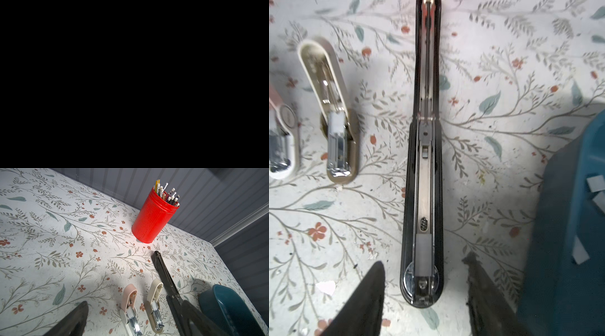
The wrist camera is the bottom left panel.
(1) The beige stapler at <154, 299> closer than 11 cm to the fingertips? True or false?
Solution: False.
